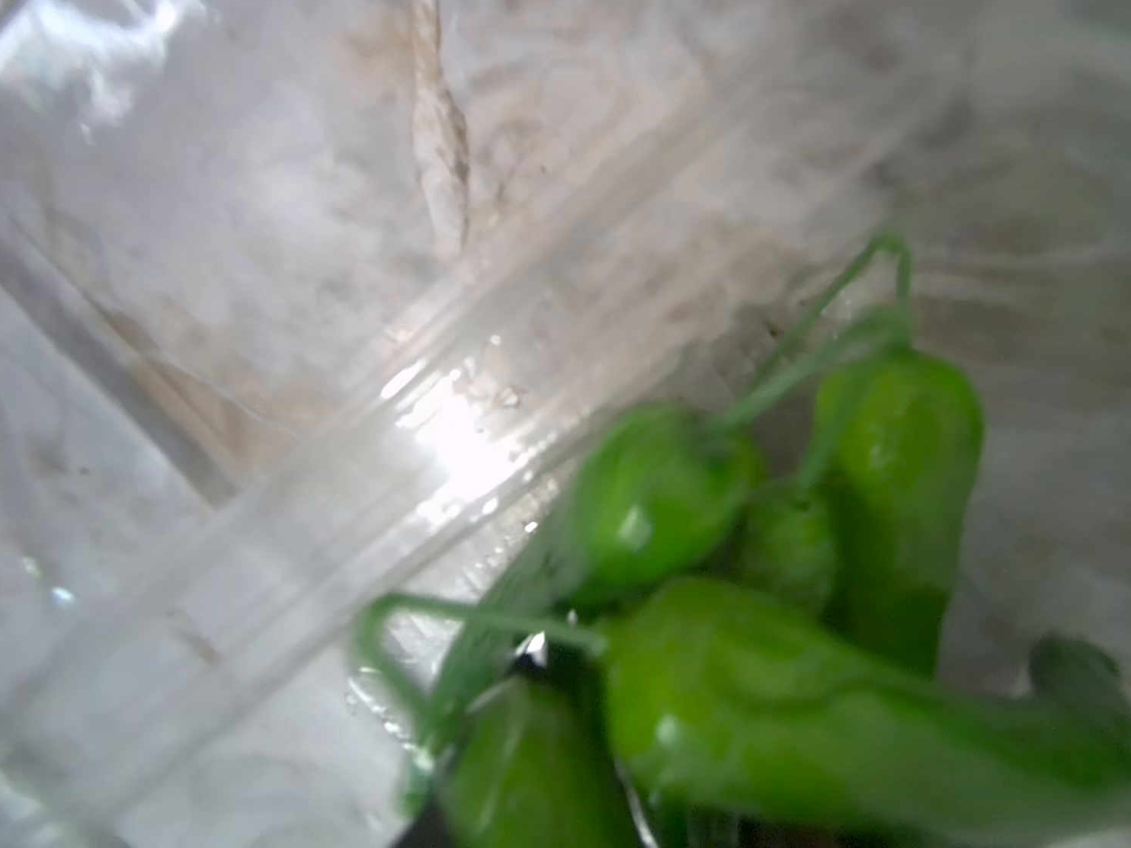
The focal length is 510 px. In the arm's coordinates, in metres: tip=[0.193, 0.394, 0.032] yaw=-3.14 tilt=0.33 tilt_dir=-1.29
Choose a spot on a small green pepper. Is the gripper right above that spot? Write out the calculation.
Small green pepper: pixel (530, 785)
Where the gripper would land: (650, 627)
Offset right in the image ≈ -0.010 m
Offset up in the image ≈ 0.014 m, ignoring height (the point only appears below the landing spot because of the viewpoint)
Image right, in the arm's axes = (cos(yaw), sin(yaw)) = (cos(-3.14), sin(-3.14)) = (-1.000, -0.002)
Image up, in the arm's axes = (-sin(yaw), cos(yaw)) = (0.002, -1.000)
Move = offset right * image right + offset up * image up = -0.010 * (-1.000, -0.002) + 0.014 * (0.002, -1.000) = (0.010, -0.014) m
Target = tip + move = (0.193, 0.394) + (0.010, -0.014) = (0.203, 0.380) m
Length of the move = sqrt(0.010^2 + (-0.014)^2) = 0.017 m
Lined up (within 0.02 m)? 0.017 < 0.02, so yes
